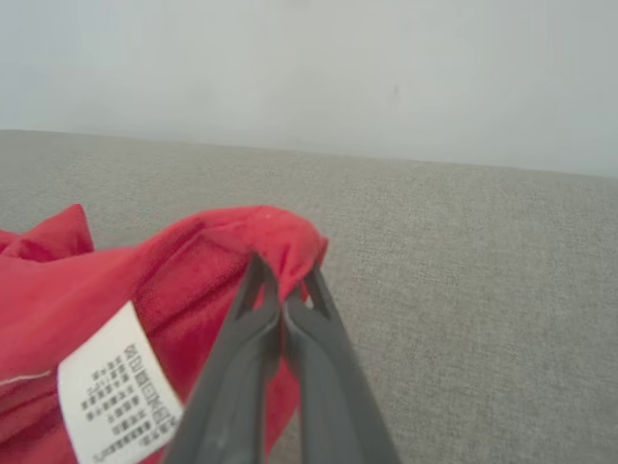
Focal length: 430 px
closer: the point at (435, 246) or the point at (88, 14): the point at (435, 246)
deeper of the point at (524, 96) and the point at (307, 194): the point at (524, 96)
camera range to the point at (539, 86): 0.41 metres
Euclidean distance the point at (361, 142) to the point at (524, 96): 0.18 metres
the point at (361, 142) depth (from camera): 0.51 metres
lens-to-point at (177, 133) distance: 0.60 metres
